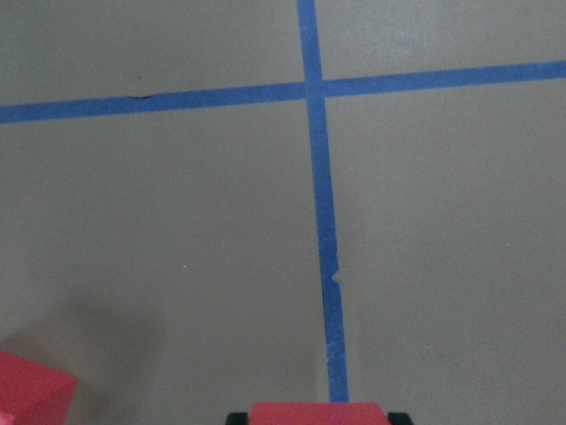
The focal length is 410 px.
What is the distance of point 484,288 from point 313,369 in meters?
0.099

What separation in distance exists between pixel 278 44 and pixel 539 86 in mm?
145

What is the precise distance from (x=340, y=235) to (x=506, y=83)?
124 millimetres

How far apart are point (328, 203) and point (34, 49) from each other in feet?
0.617

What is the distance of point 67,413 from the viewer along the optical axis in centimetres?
21.3

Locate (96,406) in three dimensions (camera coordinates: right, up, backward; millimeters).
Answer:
(-98, -103, -213)

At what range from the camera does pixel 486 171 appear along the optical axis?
0.220 metres

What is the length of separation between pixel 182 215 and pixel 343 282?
93 mm

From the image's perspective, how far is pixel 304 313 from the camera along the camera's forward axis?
8.47 inches

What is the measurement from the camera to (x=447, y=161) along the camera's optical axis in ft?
0.724

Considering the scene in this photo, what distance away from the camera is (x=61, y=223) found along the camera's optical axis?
22.2 cm

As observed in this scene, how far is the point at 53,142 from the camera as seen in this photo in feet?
0.743

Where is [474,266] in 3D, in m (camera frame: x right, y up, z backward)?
(0.101, -0.030, -0.215)

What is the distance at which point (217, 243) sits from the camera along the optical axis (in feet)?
0.720

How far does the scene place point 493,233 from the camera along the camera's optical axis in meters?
0.217

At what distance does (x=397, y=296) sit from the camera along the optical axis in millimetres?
215

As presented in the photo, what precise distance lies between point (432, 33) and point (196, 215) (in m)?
0.165

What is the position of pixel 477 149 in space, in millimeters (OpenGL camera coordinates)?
(105, 33, -221)
